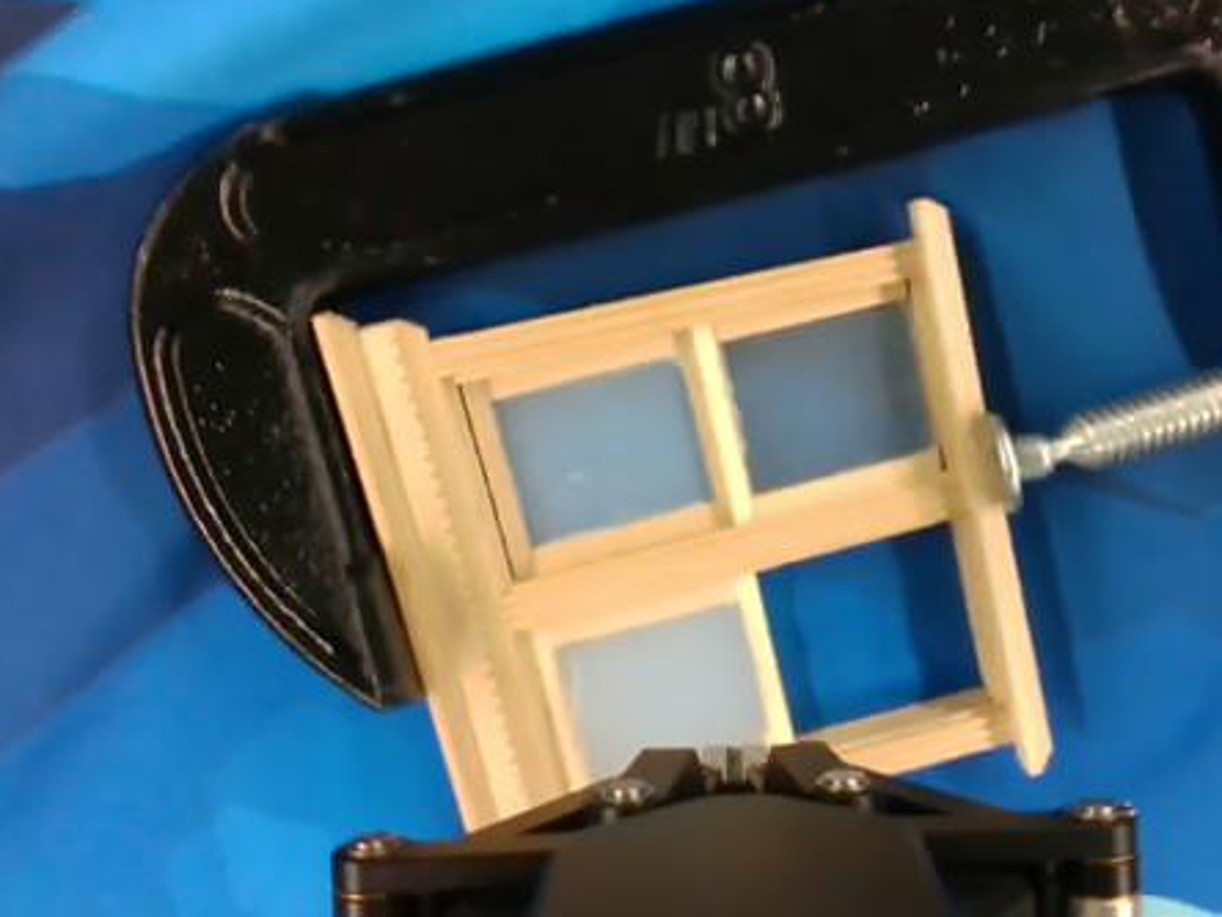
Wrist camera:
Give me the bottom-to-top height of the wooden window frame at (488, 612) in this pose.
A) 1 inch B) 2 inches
A)
